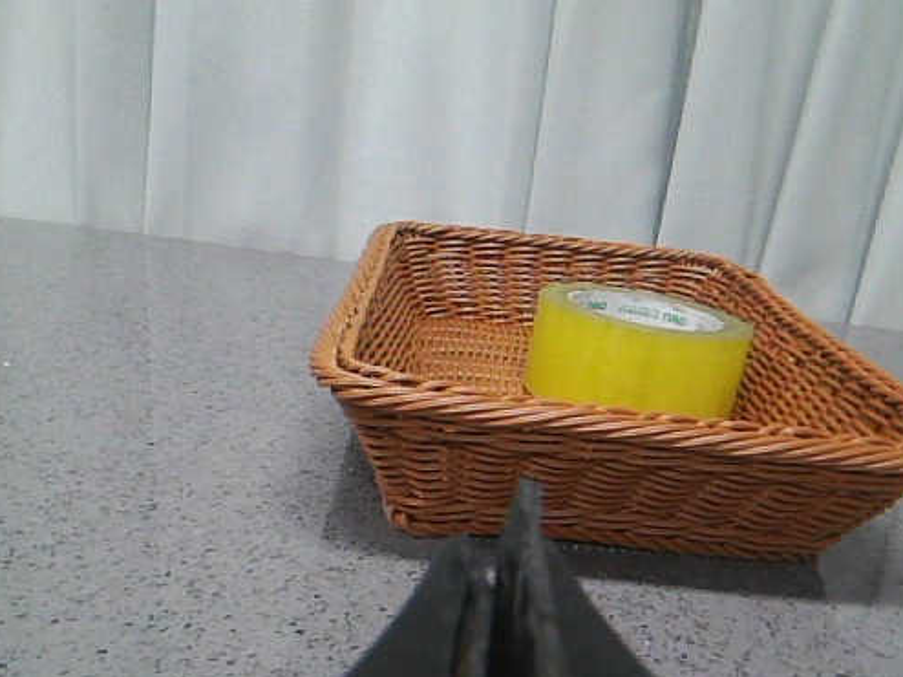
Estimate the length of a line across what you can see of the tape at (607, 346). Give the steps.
Physical span ~ 10.5 cm
Edge pixels: (532, 336), (744, 364)
Apparent span = sqrt((744 - 532)**2 + (364 - 336)**2) = 214 px
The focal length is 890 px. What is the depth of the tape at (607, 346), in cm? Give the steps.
Distance = focal length * physical span / apparent span = 890 * 10.5 / 214 = 43.7 cm
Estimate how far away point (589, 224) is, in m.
0.770
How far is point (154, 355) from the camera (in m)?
0.488
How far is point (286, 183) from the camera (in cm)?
75.4
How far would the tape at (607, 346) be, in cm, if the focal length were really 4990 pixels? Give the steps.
Distance = focal length * physical span / apparent span = 4990 * 10.5 / 214 = 244.8 cm
